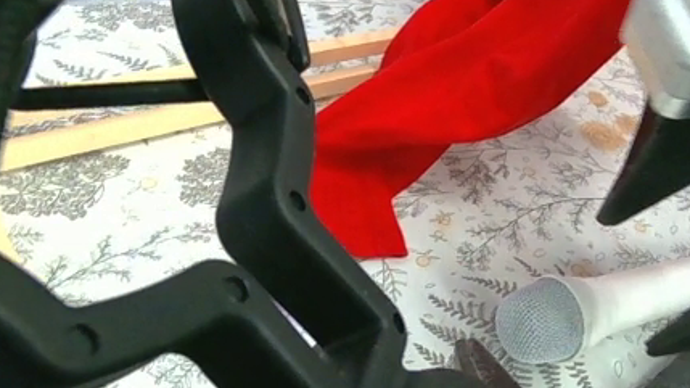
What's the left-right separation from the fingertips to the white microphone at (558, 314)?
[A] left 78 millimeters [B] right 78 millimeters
B
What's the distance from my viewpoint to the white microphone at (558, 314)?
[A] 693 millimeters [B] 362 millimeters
B
